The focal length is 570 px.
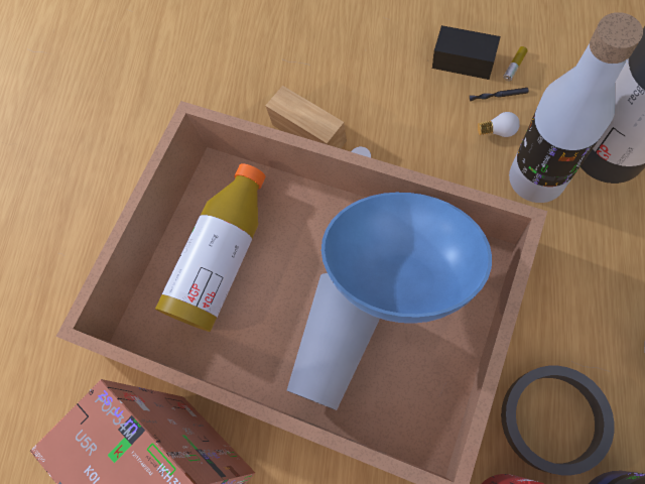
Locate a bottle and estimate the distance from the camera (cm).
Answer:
(573, 112), 44.5 cm

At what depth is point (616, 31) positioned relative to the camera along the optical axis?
38.2 centimetres

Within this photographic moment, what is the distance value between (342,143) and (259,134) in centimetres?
10.6

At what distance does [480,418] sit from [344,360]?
0.407 ft

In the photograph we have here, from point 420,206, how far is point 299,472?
10.76 inches

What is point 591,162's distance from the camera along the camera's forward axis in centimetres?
57.6

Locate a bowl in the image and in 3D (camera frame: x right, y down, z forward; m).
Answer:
[406, 256], at (0.079, 0.014, 0.528)

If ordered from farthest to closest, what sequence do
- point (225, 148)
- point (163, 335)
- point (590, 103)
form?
1. point (225, 148)
2. point (163, 335)
3. point (590, 103)

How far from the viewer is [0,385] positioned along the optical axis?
1.935 ft

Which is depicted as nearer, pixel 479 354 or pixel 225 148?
pixel 479 354

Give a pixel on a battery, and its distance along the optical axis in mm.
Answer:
(515,64), 636 mm

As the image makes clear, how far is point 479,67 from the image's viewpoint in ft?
2.067

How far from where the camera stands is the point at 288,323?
0.574 metres

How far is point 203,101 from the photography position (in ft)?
2.225

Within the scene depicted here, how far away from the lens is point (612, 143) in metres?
0.529

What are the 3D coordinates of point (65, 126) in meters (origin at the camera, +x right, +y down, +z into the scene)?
(-0.308, -0.138, 0.688)

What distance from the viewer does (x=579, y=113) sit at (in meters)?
0.444

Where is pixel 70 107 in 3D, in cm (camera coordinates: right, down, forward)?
(-30.5, -16.3, 69.6)

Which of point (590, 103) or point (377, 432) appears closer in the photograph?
point (590, 103)

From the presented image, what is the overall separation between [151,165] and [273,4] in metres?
0.288
